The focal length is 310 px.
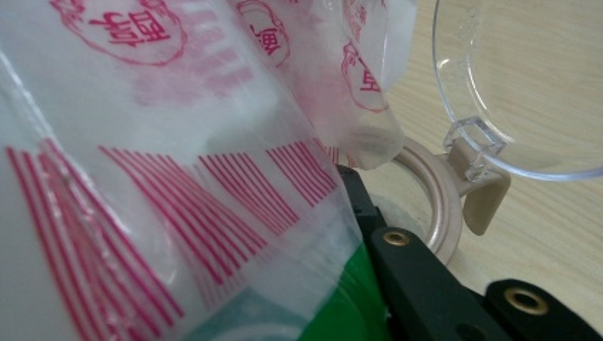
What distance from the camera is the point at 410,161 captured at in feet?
0.380

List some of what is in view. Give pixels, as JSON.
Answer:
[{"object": "bag", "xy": [178, 142]}]

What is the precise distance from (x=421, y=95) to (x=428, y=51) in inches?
2.66

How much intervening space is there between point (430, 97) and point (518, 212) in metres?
0.122

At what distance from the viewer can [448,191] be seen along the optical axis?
11.6cm

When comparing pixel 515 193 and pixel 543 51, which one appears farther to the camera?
pixel 543 51

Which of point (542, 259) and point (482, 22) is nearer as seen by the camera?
point (542, 259)

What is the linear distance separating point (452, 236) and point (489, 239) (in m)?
0.110

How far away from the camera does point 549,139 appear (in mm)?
226

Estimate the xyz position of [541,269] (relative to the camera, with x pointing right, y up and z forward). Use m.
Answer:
(0.138, -0.057, 0.177)

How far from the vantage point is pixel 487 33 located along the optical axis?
314 mm

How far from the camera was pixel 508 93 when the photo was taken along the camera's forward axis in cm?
26.0

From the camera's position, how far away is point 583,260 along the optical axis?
175mm

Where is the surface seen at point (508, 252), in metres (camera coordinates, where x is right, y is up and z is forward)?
(0.125, -0.050, 0.185)

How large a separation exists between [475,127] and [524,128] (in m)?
0.163

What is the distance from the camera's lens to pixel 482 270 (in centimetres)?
18.2

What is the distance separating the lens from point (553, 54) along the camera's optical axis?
278mm

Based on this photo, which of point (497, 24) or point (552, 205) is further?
point (497, 24)
